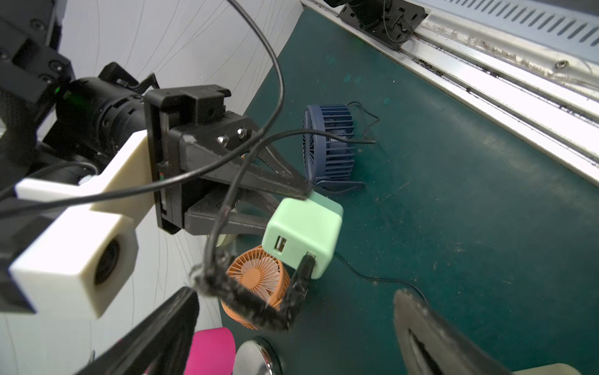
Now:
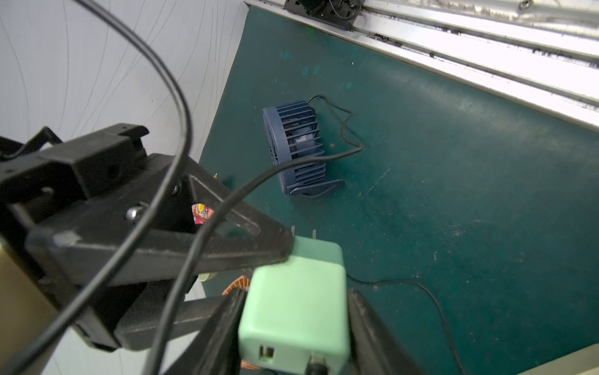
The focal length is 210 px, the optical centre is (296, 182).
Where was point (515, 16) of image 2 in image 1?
[550, 73]
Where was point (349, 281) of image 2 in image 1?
[352, 273]
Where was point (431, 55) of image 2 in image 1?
[468, 90]
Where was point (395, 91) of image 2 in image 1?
[428, 115]
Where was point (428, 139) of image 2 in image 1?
[449, 164]
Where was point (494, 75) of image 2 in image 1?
[521, 120]
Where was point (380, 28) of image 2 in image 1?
[426, 55]
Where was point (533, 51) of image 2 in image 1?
[560, 106]
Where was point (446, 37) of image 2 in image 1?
[485, 77]
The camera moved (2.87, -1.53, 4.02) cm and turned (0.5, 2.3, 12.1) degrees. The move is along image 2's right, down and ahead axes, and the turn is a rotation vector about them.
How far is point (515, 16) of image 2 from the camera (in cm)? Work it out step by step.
Match in image 1: (550, 73)
Lens distortion: small, but non-square pixels can throw off triangulation
Estimated depth ≈ 22.0 cm
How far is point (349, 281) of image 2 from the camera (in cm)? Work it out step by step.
Match in image 1: (352, 273)
Lens distortion: small, but non-square pixels can throw off triangulation
Estimated depth ≈ 32.4 cm
